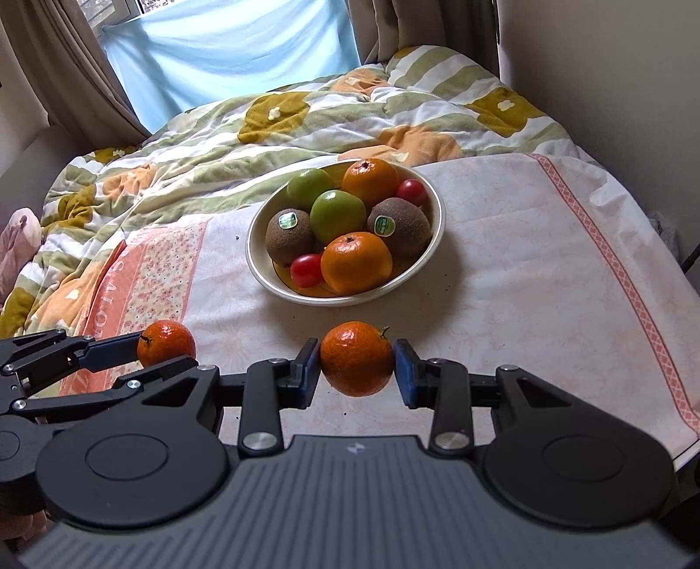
I'm wondering how far the point at (520, 35) is from the cream bowl near (258, 262). (in centimetres) Roughly is fine. about 130 centimeters
please estimate depth for the cream bowl near (258, 262)
(in centimetres) Roughly is fine. about 31 centimeters
The point at (207, 196) and the point at (334, 221): which is further from the camera? the point at (207, 196)
how far is the point at (434, 129) from the point at (334, 221) in real life
(in centimetres) Roughly is fine. about 58 centimeters
How much is the distance from the point at (572, 194) to the point at (207, 196) in centimetres? Roughly is fine. about 83 centimeters
